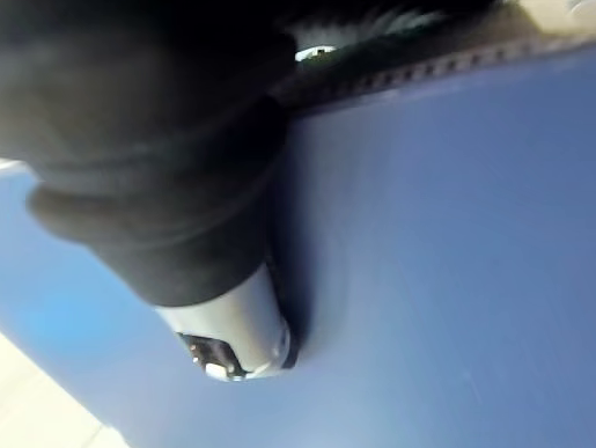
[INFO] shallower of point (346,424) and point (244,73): point (244,73)
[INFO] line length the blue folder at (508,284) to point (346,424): 7.6 cm
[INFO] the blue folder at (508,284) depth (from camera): 6.5 cm
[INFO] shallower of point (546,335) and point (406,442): point (546,335)
